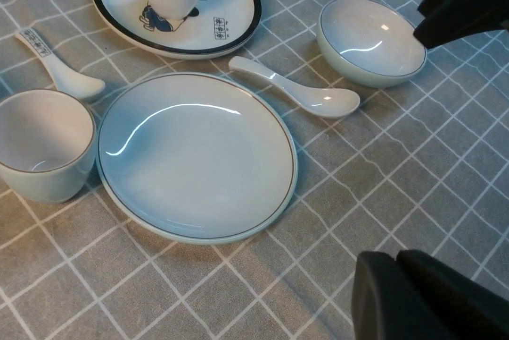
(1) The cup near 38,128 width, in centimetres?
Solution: 8.0cm
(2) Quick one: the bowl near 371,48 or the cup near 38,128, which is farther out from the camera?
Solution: the bowl
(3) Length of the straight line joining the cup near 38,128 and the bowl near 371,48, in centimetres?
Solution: 40.4cm
